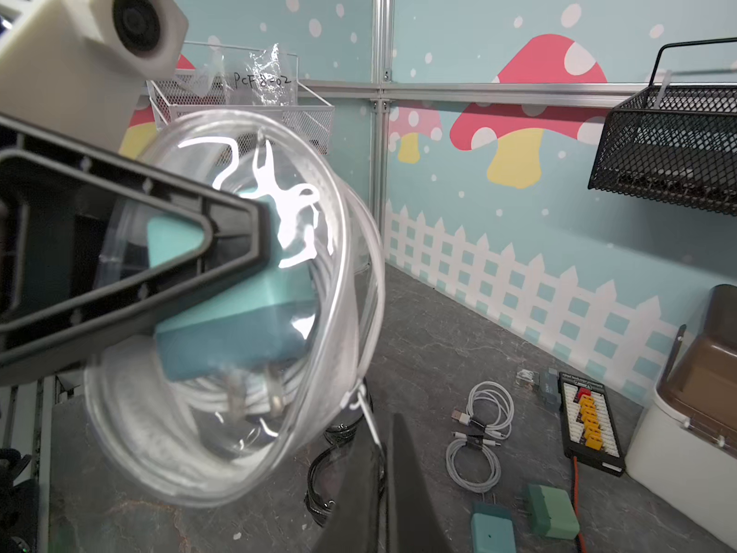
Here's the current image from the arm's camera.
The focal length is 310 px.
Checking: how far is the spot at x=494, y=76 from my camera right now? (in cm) 57
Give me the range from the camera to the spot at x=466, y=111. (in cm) 63
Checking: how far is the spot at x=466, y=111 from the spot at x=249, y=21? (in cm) 44
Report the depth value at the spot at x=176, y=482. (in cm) 9
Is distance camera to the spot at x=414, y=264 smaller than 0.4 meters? Nope.
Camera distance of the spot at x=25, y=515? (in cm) 37
